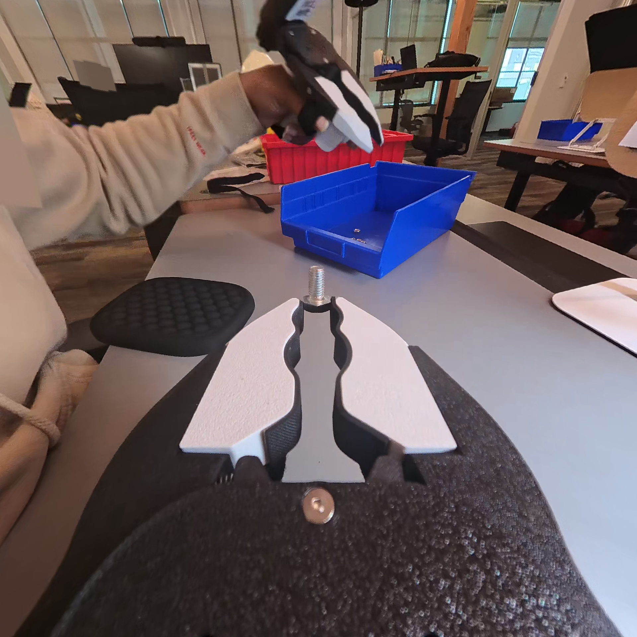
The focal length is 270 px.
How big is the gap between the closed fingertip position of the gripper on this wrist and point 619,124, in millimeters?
390

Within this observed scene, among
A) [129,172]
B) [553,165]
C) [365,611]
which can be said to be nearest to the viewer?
[365,611]

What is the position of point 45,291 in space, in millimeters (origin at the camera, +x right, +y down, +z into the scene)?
(-258, -25, 252)

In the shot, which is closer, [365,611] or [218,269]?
[365,611]

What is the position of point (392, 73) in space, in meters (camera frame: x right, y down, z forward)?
(0.780, -2.568, 2.798)

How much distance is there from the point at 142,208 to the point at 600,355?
1.921 ft

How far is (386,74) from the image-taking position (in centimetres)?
309.6

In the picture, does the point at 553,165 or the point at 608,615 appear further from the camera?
the point at 553,165

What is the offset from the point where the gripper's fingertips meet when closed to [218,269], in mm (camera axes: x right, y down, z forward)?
(-164, -72, 293)

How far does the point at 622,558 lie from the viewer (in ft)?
0.50

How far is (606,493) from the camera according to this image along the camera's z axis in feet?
0.58

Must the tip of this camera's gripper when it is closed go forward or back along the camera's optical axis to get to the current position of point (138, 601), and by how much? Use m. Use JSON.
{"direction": "back", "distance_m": 0.105}

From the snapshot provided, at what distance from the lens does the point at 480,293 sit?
1.189ft

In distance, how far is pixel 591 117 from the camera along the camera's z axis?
1498 mm

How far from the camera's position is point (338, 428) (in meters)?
0.08

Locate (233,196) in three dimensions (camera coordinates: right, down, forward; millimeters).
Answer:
(-214, -305, 670)

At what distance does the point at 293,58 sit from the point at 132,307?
1.087 ft

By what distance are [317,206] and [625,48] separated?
6.247 ft

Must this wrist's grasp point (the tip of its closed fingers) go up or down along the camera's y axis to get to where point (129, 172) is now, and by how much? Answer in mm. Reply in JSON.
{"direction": "up", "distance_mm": 185}

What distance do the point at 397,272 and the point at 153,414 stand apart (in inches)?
15.49

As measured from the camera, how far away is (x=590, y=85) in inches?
56.34

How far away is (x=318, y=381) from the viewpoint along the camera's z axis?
258 mm

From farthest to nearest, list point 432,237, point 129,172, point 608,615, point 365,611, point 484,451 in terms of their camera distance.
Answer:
point 432,237 > point 129,172 > point 608,615 > point 484,451 > point 365,611

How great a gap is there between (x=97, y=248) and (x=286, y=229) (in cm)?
278.5

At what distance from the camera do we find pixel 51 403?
229 mm

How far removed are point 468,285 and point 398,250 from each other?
11.0 cm

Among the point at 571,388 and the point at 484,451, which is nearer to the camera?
the point at 484,451
